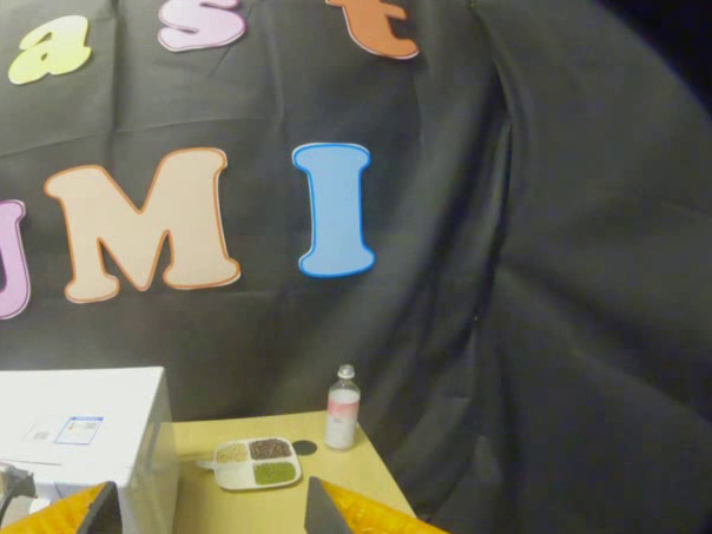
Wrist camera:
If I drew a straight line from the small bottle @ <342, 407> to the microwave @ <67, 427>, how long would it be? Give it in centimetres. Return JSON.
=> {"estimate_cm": 47}
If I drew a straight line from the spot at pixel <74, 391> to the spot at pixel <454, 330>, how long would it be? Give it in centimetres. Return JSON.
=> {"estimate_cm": 79}
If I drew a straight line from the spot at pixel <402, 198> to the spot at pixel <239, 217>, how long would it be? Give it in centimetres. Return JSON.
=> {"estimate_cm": 34}
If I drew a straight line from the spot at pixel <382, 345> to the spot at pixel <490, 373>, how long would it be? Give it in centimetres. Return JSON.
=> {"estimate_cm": 31}
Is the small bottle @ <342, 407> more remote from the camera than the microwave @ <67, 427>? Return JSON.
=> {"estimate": true}
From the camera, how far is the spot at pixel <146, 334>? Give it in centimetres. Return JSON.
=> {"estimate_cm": 66}
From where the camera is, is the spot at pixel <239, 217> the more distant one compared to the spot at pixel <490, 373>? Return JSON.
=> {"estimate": false}
